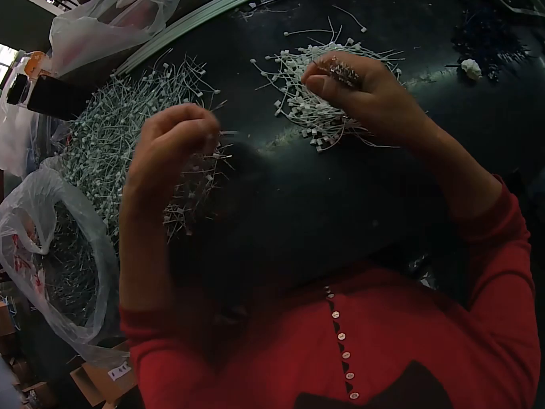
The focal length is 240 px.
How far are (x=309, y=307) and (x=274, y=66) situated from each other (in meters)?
0.333

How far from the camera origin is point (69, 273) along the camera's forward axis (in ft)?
1.094

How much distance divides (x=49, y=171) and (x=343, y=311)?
1.639 feet

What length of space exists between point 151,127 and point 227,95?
0.160 m

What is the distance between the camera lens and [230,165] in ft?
1.075

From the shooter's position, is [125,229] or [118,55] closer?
[125,229]

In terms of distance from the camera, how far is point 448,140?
18.3 cm

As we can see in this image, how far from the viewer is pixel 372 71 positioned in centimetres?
17.4

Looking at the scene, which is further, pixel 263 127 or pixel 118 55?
pixel 118 55

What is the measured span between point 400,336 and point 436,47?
41.8 cm

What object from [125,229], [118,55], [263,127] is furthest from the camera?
[118,55]

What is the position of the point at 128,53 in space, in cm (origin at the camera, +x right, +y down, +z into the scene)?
(-29.1, -31.6, 36.6)

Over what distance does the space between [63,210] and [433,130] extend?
585mm

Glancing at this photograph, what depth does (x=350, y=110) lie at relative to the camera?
194mm

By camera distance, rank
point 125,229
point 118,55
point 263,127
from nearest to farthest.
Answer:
point 125,229, point 263,127, point 118,55

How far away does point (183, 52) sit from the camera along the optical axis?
0.349 meters

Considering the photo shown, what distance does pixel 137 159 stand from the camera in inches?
7.85

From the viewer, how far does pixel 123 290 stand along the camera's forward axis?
24.6cm

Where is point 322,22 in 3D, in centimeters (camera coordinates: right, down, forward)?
(8.3, -29.0, 30.3)

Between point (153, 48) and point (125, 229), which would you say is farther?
point (153, 48)

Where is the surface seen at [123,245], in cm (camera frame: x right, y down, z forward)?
(-16.1, 4.3, 22.7)

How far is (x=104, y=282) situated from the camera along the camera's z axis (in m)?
0.307

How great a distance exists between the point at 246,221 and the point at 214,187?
6.5cm
